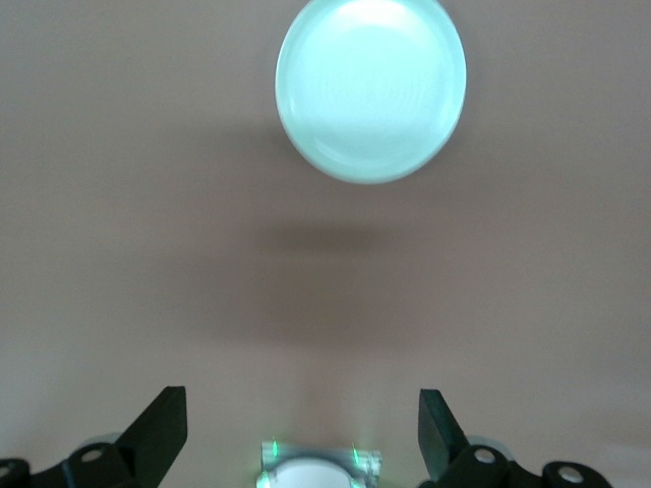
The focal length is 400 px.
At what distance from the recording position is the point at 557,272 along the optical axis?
0.481 m

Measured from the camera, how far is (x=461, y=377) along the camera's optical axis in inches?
22.10

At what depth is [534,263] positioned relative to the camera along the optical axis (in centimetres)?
47.7

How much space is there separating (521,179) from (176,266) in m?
0.420

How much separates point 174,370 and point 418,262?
15.11 inches

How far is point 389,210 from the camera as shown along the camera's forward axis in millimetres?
453

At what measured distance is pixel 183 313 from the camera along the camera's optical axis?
0.528 meters

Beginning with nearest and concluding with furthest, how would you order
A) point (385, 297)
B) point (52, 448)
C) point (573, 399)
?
1. point (385, 297)
2. point (573, 399)
3. point (52, 448)

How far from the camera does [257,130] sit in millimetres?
417

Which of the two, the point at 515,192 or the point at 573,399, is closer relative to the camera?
the point at 515,192

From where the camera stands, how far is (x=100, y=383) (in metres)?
0.591

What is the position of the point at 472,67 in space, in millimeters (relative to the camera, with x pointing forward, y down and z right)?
(382, -177, 140)

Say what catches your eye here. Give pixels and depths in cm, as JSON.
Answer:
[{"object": "green plate", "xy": [371, 89], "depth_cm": 39.3}]

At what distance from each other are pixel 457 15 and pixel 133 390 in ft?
2.116

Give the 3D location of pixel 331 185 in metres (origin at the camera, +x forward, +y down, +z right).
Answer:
(0.441, -0.070, 0.003)

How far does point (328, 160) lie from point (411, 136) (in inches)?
3.57

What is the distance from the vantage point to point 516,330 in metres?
0.523

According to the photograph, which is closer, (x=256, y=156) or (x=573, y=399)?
(x=256, y=156)
